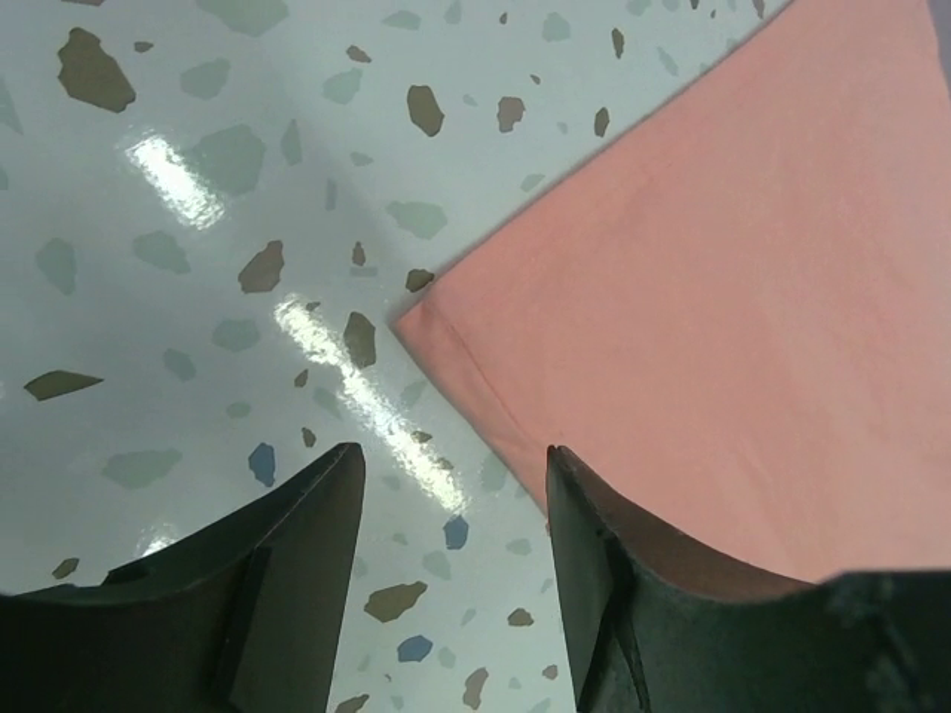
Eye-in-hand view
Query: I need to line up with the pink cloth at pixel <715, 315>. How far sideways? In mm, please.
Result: right by 136 millimetres
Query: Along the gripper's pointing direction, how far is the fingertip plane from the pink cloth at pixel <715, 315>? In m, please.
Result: 0.149 metres
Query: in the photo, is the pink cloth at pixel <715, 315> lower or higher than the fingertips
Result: higher
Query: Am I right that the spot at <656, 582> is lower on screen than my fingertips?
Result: yes
